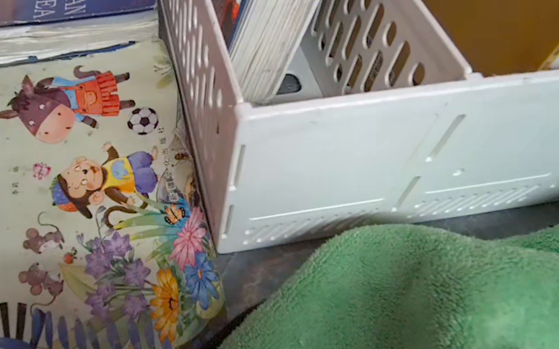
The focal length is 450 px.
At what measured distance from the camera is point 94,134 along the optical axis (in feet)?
0.746

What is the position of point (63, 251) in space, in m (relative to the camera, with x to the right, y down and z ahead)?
(-0.099, 0.034, 0.192)

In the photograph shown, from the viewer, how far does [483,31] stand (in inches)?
7.58

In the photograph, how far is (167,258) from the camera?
203mm

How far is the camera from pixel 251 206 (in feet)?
0.615

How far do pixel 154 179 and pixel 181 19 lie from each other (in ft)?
0.267

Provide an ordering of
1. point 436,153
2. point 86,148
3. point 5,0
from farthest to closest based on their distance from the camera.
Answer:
point 5,0, point 86,148, point 436,153

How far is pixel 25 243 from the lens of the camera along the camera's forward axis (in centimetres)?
19.0

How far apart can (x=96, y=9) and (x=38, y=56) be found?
1.78 inches

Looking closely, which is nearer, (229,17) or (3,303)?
(3,303)

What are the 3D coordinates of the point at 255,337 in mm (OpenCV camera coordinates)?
(-11, 56, 171)

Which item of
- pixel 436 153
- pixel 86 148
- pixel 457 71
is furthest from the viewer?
pixel 86 148

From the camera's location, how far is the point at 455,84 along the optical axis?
16.6 centimetres

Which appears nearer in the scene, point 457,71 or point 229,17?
point 457,71

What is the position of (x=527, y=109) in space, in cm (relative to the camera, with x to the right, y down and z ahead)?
(8.4, -2.2, 18.7)

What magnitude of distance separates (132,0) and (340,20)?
0.125 m

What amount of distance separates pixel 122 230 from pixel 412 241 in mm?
122

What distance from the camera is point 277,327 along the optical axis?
17.3 cm

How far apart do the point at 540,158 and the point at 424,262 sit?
8.1 centimetres

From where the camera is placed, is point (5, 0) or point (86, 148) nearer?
point (86, 148)

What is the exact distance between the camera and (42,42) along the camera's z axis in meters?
0.244

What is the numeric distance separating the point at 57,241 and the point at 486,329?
168 mm

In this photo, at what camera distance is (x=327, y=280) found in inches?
7.22
